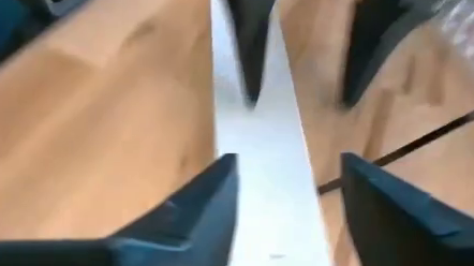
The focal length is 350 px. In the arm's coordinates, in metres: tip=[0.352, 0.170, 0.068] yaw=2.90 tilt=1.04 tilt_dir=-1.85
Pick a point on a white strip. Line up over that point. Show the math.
White strip: pixel (279, 265)
Going straight down, the gripper lands at: (270, 245)
Gap right in the picture ≈ 0.004 m
Gap up in the picture ≈ -0.008 m
Picture right, in the arm's axes = (cos(yaw), sin(yaw)) = (cos(2.90), sin(2.90)) = (-0.971, 0.239)
Picture up, in the arm's axes = (-sin(yaw), cos(yaw)) = (-0.239, -0.971)
Move = gap right × picture right + gap up × picture up = 0.004 × (-0.971, 0.239) + (-0.008) × (-0.239, -0.971) = (-0.002, 0.009) m
Target = tip + move = (0.352, 0.170) + (-0.002, 0.009) = (0.350, 0.179) m
Distance to move = √((-0.002)² + 0.009²) = 0.009 m
Lined up before moving (within 0.02 m)? 0.009 < 0.02, so yes
